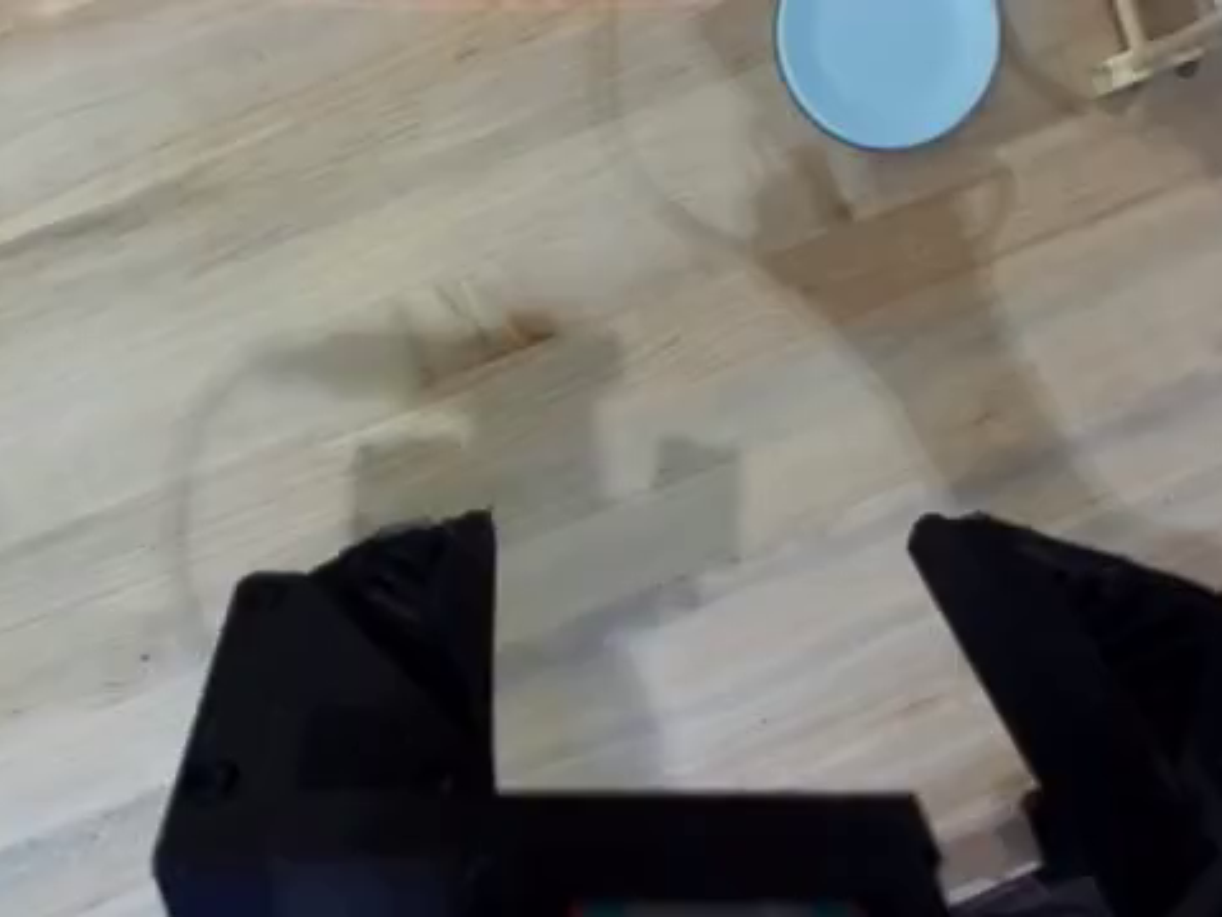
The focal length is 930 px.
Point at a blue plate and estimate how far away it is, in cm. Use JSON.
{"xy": [889, 62], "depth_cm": 47.0}
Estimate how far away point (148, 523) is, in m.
0.46
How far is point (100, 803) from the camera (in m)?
0.46
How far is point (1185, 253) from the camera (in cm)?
49.1
